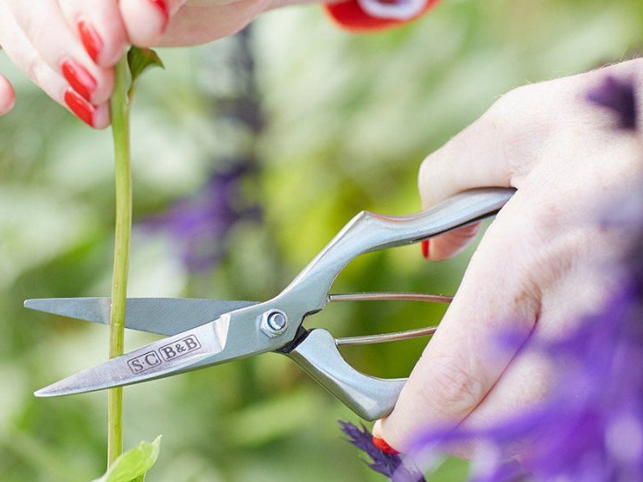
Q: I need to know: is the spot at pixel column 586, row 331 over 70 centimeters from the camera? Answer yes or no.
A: no
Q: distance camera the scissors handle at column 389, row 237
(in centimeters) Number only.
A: 51.8
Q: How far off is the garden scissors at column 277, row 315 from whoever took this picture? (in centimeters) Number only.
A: 52.4
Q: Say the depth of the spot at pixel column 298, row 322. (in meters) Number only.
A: 0.527
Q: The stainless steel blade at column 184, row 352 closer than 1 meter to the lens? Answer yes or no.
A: yes
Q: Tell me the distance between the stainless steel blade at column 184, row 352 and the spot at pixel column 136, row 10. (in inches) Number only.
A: 4.5
